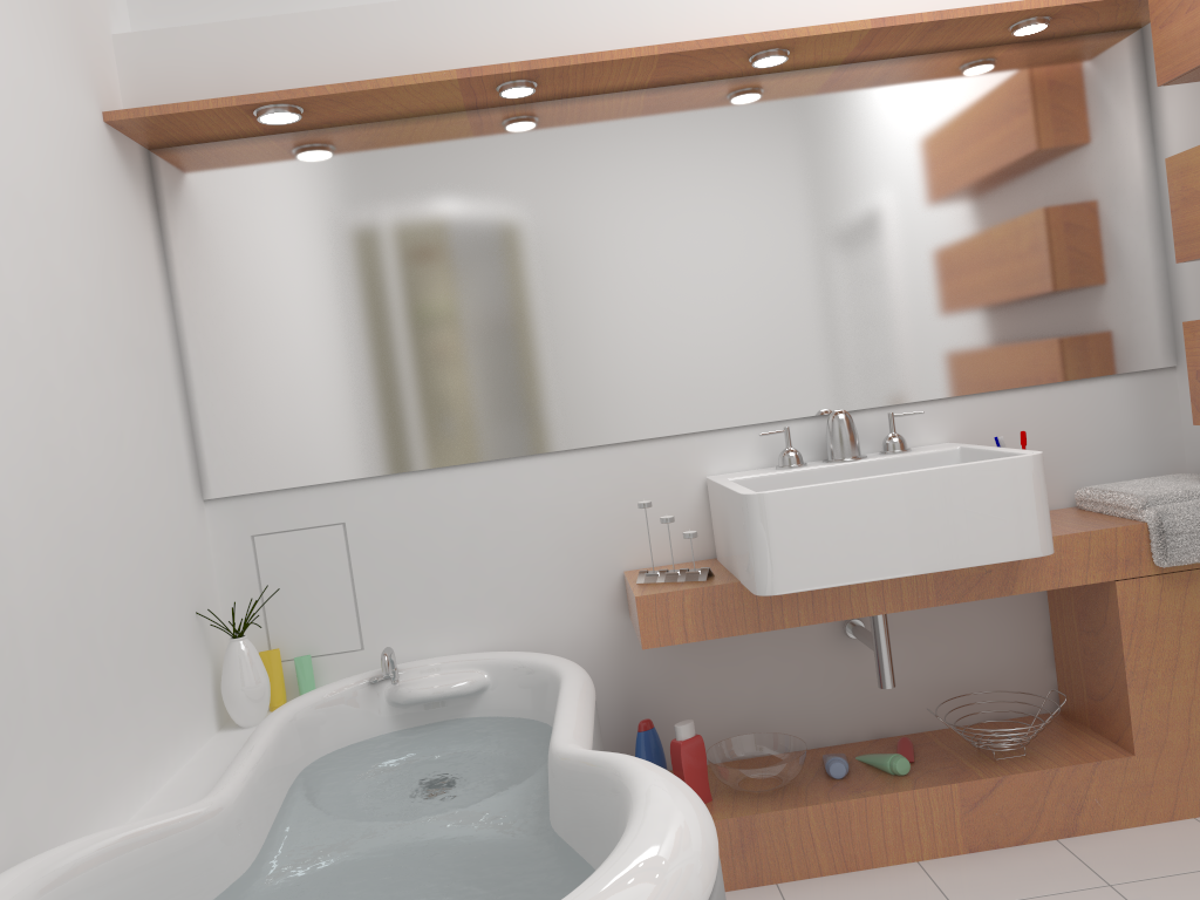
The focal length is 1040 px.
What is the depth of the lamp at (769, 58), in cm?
250.6
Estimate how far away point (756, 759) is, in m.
2.50
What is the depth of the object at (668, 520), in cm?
248.7
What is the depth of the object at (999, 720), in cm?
256.0
